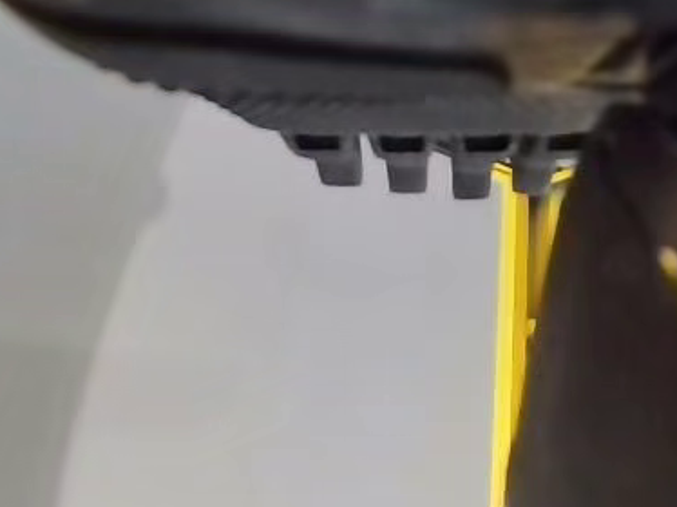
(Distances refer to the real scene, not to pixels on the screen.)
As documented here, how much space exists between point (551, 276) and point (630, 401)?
0.015 metres

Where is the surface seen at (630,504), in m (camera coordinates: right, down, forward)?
(0.028, 0.024, 0.049)

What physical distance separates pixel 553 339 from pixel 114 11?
53mm

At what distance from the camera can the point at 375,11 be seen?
0.048m

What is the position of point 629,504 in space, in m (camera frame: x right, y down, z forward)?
(0.028, 0.025, 0.049)

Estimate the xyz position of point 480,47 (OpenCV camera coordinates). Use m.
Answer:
(0.013, -0.019, 0.049)

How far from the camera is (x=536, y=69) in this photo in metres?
0.050

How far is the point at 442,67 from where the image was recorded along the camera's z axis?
0.053 m

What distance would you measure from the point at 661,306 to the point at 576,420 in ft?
0.054

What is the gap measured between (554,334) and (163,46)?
1.97 inches

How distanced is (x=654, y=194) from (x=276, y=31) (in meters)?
0.038

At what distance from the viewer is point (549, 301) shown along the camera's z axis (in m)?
0.057

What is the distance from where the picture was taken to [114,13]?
0.054m

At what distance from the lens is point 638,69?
0.047 m

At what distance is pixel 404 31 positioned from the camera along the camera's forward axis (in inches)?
1.92

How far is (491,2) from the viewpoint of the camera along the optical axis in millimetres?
45

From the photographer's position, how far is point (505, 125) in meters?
0.066
